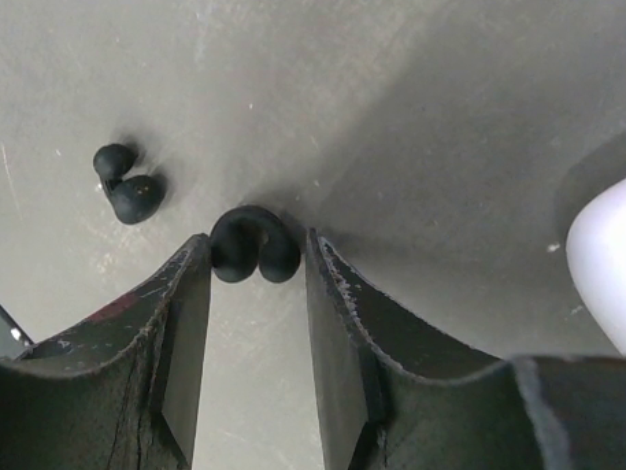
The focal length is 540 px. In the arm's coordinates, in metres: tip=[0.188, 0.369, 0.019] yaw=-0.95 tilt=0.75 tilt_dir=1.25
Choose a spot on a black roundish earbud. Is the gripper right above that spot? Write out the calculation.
Black roundish earbud: at (248, 237)
Going straight down, the gripper lands at: (263, 243)
Gap right in the image ≈ -0.005 m
Gap up in the image ≈ 0.000 m
Image right, in the arm's axes = (cos(yaw), sin(yaw)) = (cos(-0.95), sin(-0.95)) = (0.582, -0.813)
Image up, in the arm's axes = (-sin(yaw), cos(yaw)) = (0.813, 0.582)
Move = gap right × image right + gap up × image up = -0.005 × (0.582, -0.813) + 0.000 × (0.813, 0.582) = (-0.003, 0.004) m
Goal = tip + move = (0.188, 0.369) + (-0.003, 0.004) = (0.185, 0.373) m
Distance to move = √((-0.003)² + 0.004²) = 0.005 m
Lined up (within 0.02 m)? 0.005 < 0.02, so yes
